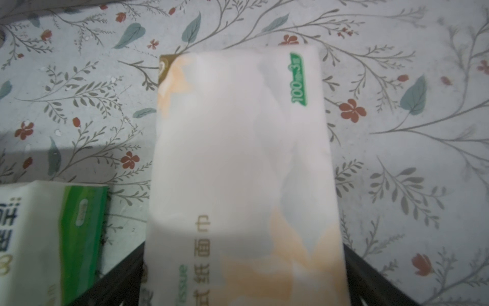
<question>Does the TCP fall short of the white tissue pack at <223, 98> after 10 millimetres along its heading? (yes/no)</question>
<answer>Yes.</answer>
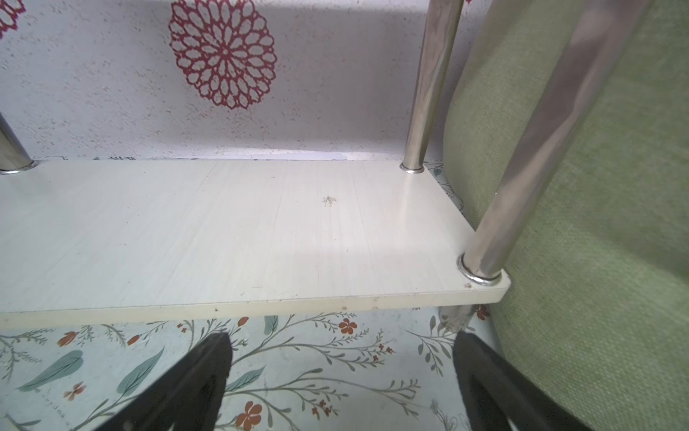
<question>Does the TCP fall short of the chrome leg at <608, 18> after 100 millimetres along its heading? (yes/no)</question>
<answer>No.</answer>
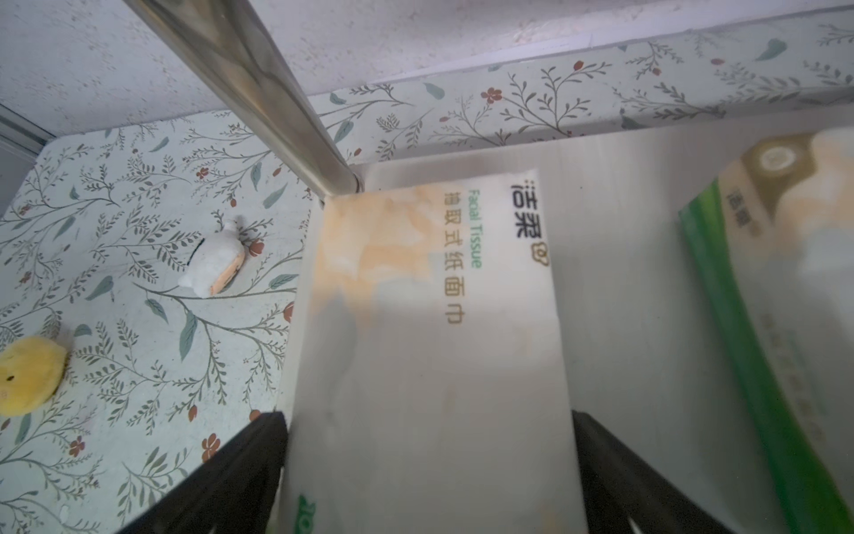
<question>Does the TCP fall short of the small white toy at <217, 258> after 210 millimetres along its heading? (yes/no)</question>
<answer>No.</answer>
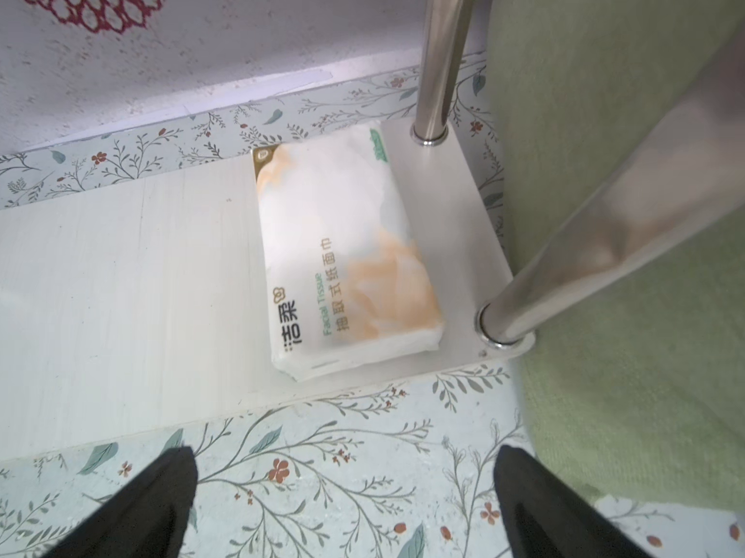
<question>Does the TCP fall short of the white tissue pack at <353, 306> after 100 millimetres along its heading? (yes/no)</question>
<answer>No.</answer>
